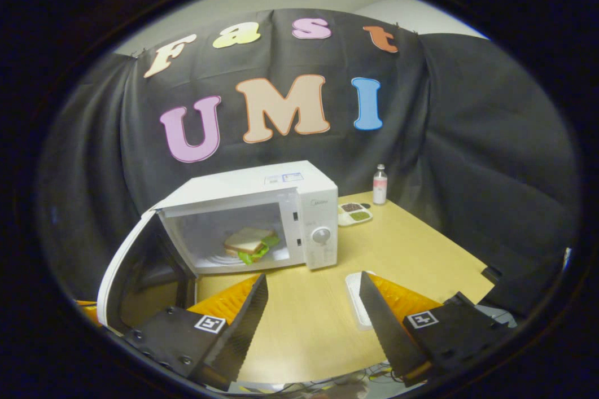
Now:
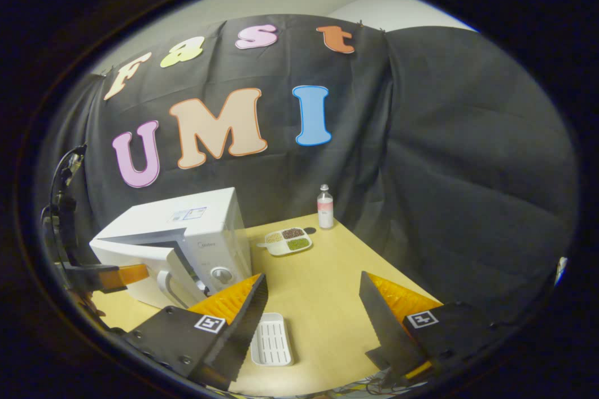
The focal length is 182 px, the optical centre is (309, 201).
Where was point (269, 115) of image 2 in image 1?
[329, 100]
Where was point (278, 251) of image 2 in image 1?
[343, 222]
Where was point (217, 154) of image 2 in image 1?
[284, 131]
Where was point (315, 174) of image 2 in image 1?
[368, 156]
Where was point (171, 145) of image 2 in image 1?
[234, 120]
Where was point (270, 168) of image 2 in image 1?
[329, 148]
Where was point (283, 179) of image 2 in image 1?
[342, 158]
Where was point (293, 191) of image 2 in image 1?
[348, 170]
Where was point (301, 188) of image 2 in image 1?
[355, 168]
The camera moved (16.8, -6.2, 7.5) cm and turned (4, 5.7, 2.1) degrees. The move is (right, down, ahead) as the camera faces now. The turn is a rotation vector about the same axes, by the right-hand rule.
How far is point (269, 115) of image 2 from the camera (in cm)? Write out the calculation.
Match in image 1: (329, 100)
Lens distortion: too large to triangulate
Depth ≈ 61.7 cm
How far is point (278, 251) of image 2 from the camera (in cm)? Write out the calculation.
Match in image 1: (343, 222)
Lens distortion: too large to triangulate
Depth ≈ 56.7 cm
